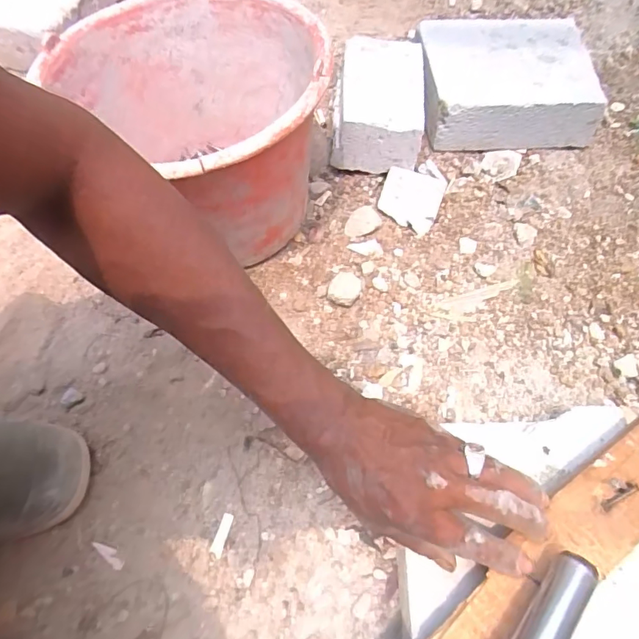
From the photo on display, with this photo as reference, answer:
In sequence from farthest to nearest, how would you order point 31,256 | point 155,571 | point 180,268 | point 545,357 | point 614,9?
1. point 614,9
2. point 31,256
3. point 545,357
4. point 155,571
5. point 180,268

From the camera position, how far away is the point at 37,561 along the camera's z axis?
0.435 metres

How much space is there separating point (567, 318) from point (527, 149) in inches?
9.98

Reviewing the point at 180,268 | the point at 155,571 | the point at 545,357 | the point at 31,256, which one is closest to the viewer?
the point at 180,268

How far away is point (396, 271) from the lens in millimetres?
571

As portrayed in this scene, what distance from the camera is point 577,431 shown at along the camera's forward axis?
40.4 cm

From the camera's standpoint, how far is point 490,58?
2.050ft

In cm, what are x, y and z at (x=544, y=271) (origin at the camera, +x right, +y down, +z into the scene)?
(26.2, -5.5, 55.9)

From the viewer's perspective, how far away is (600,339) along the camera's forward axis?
513 millimetres

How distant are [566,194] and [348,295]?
31.9cm

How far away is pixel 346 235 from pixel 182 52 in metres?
0.284

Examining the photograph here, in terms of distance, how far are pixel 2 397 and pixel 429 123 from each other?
58.8cm

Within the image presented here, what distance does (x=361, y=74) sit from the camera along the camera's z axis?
2.013ft

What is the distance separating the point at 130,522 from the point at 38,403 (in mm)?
153

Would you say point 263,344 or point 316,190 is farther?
point 316,190

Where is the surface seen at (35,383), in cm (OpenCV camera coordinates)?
(-29.3, 6.6, 51.4)

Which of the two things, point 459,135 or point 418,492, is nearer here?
point 418,492

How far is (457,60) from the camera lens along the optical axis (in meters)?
0.624

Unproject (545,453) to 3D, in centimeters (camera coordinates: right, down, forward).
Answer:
(18.6, 11.0, 39.8)

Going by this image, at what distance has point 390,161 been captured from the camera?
0.604 m

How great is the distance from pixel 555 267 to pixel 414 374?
8.54 inches

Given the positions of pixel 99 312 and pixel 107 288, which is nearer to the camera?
pixel 107 288

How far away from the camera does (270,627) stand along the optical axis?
0.413m
